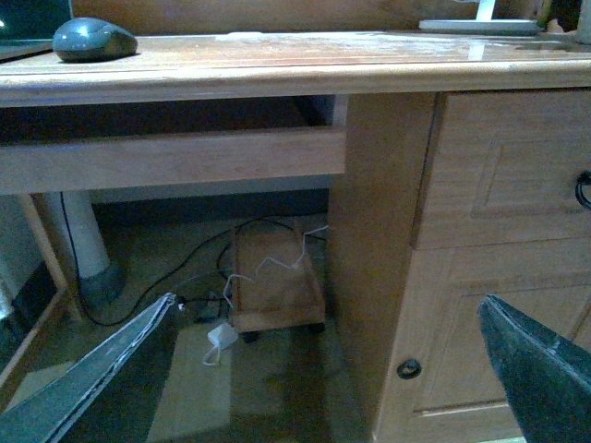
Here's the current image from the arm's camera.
1. Tell me how far into the scene the mouse at x=95, y=40 sits, measured from the camera.
14.9 inches
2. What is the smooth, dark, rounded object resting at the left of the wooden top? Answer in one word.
Mouse
3. Measure the straight-line distance from the spot at pixel x=87, y=283 to the spot at pixel x=549, y=161.
48.6 inches
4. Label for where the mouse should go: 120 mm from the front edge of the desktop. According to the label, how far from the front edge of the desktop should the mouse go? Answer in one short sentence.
It should go 120 mm from the front edge.
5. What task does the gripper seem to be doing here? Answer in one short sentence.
No clear task is under way; the open, empty gripper is just facing a wooden desk.
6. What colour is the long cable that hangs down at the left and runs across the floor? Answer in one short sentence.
The cable is black.
7. How far away from the viewer does the spot at pixel x=74, y=91 sit?
12.4 inches
8. I'm wondering how far the spot at pixel x=23, y=289 is from the mouse at x=95, y=40.
35.5 inches
